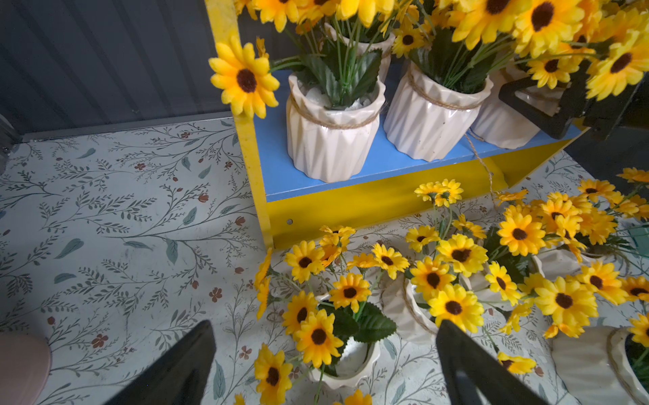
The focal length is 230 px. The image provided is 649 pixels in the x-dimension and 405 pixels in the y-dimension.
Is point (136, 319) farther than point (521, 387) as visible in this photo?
Yes

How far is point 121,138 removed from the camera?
41.1 centimetres

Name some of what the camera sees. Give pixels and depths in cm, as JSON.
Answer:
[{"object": "end pot", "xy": [326, 136], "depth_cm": 19.1}, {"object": "blue board", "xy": [280, 158], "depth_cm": 24.8}, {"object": "floor pot", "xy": [346, 365], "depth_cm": 23.0}]

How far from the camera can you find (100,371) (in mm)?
250

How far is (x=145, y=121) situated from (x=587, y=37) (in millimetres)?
617

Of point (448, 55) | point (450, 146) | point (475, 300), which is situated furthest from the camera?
point (450, 146)

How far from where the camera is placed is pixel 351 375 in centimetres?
21.5

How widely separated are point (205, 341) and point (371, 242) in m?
0.31

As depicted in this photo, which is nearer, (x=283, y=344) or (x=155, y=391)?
(x=155, y=391)

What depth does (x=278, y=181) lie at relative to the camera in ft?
0.76

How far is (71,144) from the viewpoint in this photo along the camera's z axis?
392 mm

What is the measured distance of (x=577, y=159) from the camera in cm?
60.0

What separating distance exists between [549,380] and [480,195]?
0.28 meters

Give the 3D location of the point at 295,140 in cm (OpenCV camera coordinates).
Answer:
(-2.7, -5.4, 21.4)

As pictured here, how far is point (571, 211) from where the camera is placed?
0.795ft

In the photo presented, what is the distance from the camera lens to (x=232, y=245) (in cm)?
33.9

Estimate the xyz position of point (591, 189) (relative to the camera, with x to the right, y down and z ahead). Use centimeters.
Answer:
(34.8, -1.6, 29.6)

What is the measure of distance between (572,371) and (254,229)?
462mm
